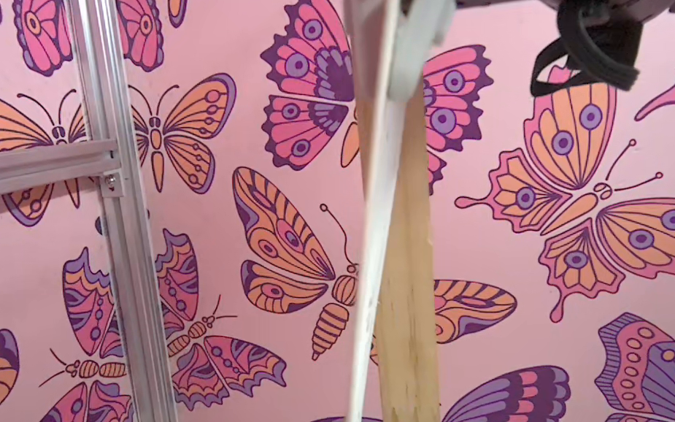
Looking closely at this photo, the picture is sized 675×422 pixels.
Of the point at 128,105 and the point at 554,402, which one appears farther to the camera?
the point at 128,105

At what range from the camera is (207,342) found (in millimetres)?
605

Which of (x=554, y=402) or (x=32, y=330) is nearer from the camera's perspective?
(x=32, y=330)

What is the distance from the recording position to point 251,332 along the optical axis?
23.22 inches

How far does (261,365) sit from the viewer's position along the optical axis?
595mm

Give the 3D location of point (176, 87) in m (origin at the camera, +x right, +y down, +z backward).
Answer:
(-0.176, -0.125, -0.548)

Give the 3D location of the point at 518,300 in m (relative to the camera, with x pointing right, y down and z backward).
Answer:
(0.191, 0.090, -0.514)

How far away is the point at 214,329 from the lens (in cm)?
59.9

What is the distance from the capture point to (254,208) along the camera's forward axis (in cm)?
55.7

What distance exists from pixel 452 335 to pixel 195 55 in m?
0.398

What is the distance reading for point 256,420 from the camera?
0.613 meters

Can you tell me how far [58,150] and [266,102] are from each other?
0.204 metres

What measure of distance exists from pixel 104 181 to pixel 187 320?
182 mm

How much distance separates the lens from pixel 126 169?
564mm

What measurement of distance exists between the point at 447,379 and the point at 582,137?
280 millimetres

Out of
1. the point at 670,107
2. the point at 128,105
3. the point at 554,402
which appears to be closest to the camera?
the point at 670,107

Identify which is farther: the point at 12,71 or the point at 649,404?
the point at 649,404

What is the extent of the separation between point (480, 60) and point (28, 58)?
0.432 m

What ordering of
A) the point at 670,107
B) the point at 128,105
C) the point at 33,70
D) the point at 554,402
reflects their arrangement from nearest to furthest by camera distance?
the point at 670,107
the point at 33,70
the point at 554,402
the point at 128,105

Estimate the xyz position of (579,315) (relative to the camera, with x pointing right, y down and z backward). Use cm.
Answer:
(25.1, 10.2, -50.4)

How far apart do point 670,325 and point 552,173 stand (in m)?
0.189

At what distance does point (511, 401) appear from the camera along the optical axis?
53.8 cm

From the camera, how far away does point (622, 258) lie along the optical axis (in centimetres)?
48.5
